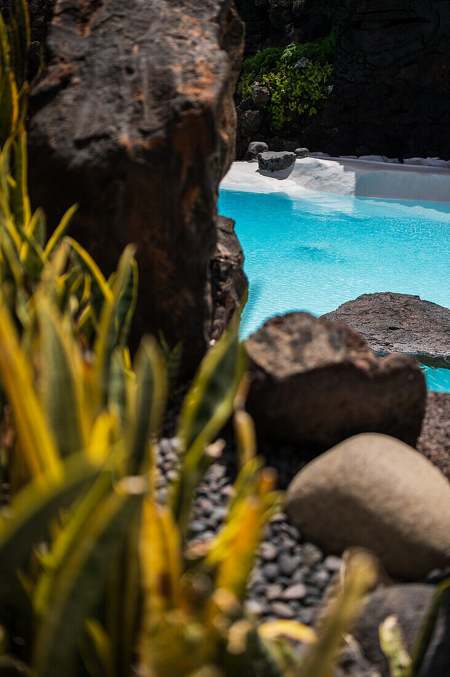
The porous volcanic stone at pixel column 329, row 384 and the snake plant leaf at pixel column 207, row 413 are 48 cm apart.
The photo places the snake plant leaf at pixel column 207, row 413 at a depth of 187 cm.
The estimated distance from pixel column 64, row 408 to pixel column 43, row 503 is 21 cm.
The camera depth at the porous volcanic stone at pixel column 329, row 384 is 222 cm.
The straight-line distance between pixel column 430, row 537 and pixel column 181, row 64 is 146 cm.
